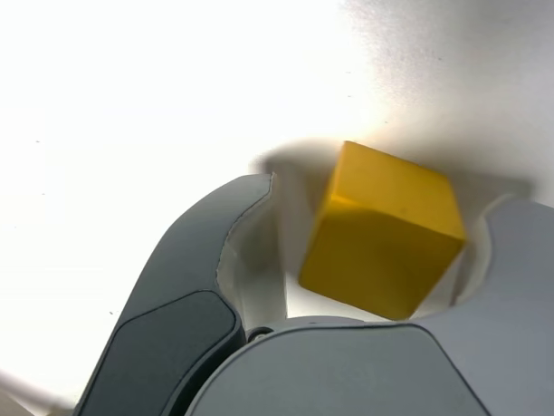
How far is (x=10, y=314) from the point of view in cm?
27.9

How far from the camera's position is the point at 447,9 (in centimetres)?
10.3

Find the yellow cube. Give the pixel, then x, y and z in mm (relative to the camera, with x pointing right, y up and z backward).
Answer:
(384, 233), at (31, -7, -102)

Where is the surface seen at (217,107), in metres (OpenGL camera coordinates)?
(-0.023, 0.039, -0.138)

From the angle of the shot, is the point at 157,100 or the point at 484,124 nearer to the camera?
the point at 484,124

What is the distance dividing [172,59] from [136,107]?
0.093 feet

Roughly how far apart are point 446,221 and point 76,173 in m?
0.169

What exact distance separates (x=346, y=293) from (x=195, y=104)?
9.1 cm

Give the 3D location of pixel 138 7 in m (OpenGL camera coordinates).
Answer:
(-0.049, 0.071, -0.124)

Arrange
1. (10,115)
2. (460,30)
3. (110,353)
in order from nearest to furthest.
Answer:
(110,353), (460,30), (10,115)

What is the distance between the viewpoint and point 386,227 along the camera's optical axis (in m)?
0.101

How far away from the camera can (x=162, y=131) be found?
0.493ft

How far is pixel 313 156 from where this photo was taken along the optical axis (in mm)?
140

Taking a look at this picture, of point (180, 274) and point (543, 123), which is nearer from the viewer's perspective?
point (180, 274)

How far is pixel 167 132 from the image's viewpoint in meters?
0.150

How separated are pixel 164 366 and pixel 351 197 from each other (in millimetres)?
66

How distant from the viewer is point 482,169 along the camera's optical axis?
0.414 ft

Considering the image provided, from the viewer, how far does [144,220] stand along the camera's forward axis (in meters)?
0.183
